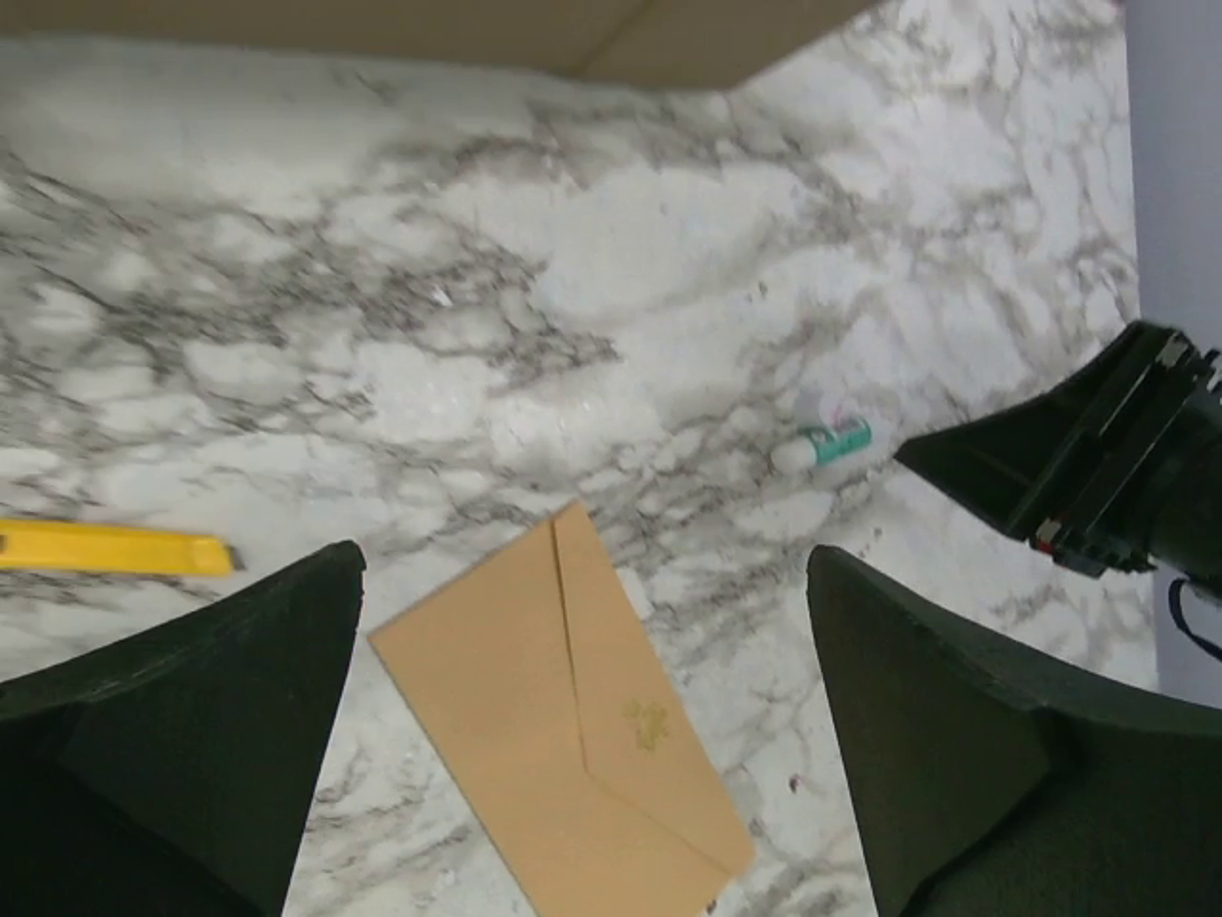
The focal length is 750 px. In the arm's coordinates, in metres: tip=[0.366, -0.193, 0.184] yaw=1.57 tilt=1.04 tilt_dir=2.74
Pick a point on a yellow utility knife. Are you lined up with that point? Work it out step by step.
Yellow utility knife: at (31, 543)
Spot straight below the gripper: (355, 532)
Gap right in the picture ≈ -0.103 m
Gap up in the picture ≈ 0.000 m
Picture right, in the arm's axes = (cos(yaw), sin(yaw)) = (cos(1.57), sin(1.57)) = (0.001, 1.000)
Picture up, in the arm's axes = (-sin(yaw), cos(yaw)) = (-1.000, 0.001)
Move = gap right × picture right + gap up × picture up = -0.103 × (0.001, 1.000) + 0.000 × (-1.000, 0.001) = (0.000, -0.103) m
Goal = tip + move = (0.366, -0.193) + (0.000, -0.103) = (0.366, -0.296) m
Distance to move = √(0.000² + (-0.103)²) = 0.103 m
Lined up (within 0.02 m)? 0.103 ≥ 0.02, so no
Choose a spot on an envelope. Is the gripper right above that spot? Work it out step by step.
Envelope: at (527, 673)
Spot straight below the gripper: (355, 532)
Gap right in the picture ≈ 0.075 m
Gap up in the picture ≈ -0.064 m
Picture right, in the arm's axes = (cos(yaw), sin(yaw)) = (cos(1.57), sin(1.57)) = (0.001, 1.000)
Picture up, in the arm's axes = (-sin(yaw), cos(yaw)) = (-1.000, 0.001)
Move = gap right × picture right + gap up × picture up = 0.075 × (0.001, 1.000) + (-0.064) × (-1.000, 0.001) = (0.064, 0.075) m
Goal = tip + move = (0.366, -0.193) + (0.064, 0.075) = (0.430, -0.118) m
Distance to move = √(0.064² + 0.075²) = 0.099 m
Lined up (within 0.02 m)? 0.099 ≥ 0.02, so no
